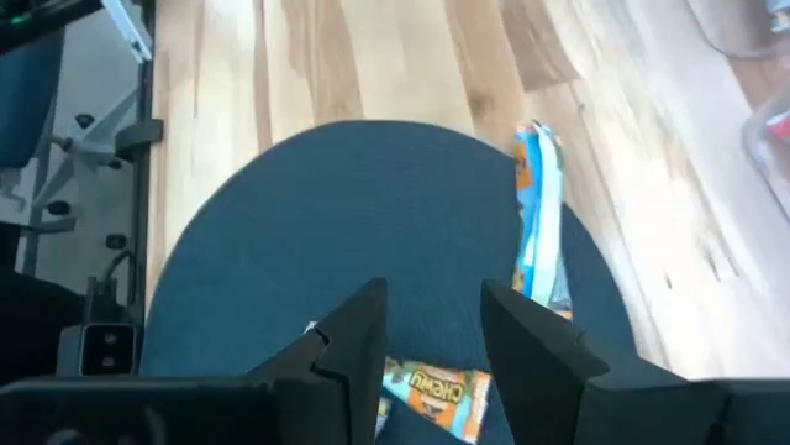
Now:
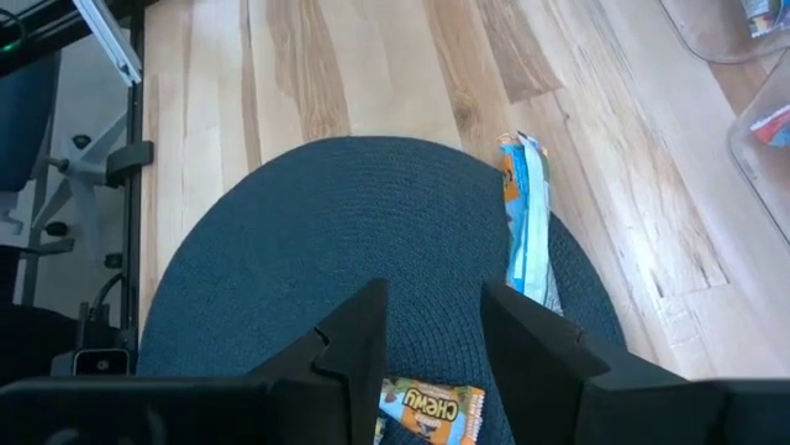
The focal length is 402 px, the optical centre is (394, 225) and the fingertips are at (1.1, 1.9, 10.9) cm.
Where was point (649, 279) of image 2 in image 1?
[658, 271]
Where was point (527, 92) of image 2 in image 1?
[543, 81]
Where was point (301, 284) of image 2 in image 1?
[310, 265]
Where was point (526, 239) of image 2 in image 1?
[537, 227]
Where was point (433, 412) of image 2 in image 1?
[439, 394]
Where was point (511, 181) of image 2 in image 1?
[524, 168]
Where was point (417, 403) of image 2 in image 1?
[424, 385]
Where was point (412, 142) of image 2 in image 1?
[425, 127]
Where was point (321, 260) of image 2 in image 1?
[331, 242]
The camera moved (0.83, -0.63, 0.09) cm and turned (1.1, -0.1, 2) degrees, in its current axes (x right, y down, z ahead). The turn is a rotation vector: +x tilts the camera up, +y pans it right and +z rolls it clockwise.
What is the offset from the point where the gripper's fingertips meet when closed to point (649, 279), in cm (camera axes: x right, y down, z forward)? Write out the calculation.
In image 1: (658, 271)
Lens distortion: small
With the camera's turn undone = (658, 271) rotated by (-1.1, 0.1, -2) degrees = (661, 270)
Parallax in x = 661 - 649 = 12 px
Pixels from centre = 661 - 394 = 267 px
Depth = (focal length * move right - pixels from centre * move ahead) / parallax = (402 * 0.83 - 267 * 0.09) / 12 = (333.66 - 24.03) / 12 = 309.63 / 12 = 25.8 cm
Right of the camera ~ 16.6 cm
Down from the camera ~ 3.5 cm
From the fingertips = (right, down, depth) - fingertips = (16.6, 3.5, 25.8) - (1.1, 1.9, 10.9) = (15.5, 1.6, 14.9) cm
Between the fingers? no
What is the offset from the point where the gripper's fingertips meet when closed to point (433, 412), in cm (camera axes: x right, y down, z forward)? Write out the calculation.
In image 1: (439, 394)
Lens distortion: small
With the camera's turn undone = (439, 394) rotated by (-1.1, 0.1, -2) degrees = (446, 401)
Parallax in x = 446 - 433 = 13 px
Pixels from centre = 446 - 394 = 52 px
Depth = (focal length * move right - pixels from centre * move ahead) / parallax = (402 * 0.83 - 52 * 0.09) / 13 = (333.66 - 4.68) / 13 = 328.98 / 13 = 25.3 cm
Right of the camera = (x - centre x) * depth / focal length = (433 - 394) * 25.3 / 402 = 2.5 cm
Down from the camera = (y - centre y) * depth / focal length = (412 - 225) * 25.3 / 402 = 11.8 cm
From the fingertips = (right, down, depth) - fingertips = (2.5, 11.8, 25.3) - (1.1, 1.9, 10.9) = (1.4, 9.9, 14.4) cm
Between the fingers? no
